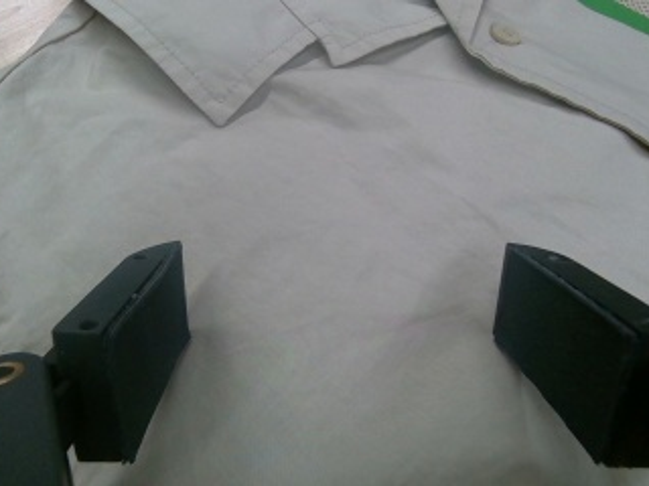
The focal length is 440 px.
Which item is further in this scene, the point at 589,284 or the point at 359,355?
the point at 359,355

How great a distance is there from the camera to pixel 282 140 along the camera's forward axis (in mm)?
128

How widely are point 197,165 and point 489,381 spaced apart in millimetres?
93

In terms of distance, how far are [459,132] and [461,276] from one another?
0.04 m

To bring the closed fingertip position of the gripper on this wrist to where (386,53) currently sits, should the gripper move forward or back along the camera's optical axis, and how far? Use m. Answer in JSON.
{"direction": "forward", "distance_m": 0.030}

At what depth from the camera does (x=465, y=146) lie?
126 millimetres

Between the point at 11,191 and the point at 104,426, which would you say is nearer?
the point at 104,426

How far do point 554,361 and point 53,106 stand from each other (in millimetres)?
147

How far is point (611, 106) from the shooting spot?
0.13 meters

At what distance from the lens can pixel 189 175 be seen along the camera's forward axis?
4.79 inches

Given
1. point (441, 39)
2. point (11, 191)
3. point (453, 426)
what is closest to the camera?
point (453, 426)

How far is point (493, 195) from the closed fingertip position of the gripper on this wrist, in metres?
0.05

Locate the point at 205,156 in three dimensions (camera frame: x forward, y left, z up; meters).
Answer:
(0.125, 0.034, 0.025)

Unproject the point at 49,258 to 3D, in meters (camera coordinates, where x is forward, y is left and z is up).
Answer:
(0.107, 0.069, -0.004)

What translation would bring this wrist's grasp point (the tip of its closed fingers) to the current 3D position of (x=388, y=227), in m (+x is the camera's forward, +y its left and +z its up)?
(0.001, -0.013, 0.011)

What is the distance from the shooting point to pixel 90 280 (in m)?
0.10

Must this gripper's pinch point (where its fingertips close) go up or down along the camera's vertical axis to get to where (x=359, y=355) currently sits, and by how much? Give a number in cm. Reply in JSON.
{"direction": "down", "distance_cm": 1.8}

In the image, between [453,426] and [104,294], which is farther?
[453,426]

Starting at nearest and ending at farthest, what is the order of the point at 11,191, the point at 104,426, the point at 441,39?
the point at 104,426 → the point at 11,191 → the point at 441,39

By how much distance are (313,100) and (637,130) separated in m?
0.09

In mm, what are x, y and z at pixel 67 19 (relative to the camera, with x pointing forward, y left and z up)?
(150, 91, 79)

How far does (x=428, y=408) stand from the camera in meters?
0.09

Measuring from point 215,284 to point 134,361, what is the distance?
0.04 m

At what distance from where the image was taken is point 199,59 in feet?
0.43

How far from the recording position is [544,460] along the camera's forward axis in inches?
3.52

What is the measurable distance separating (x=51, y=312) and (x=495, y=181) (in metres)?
0.12

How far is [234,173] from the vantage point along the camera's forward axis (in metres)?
0.12
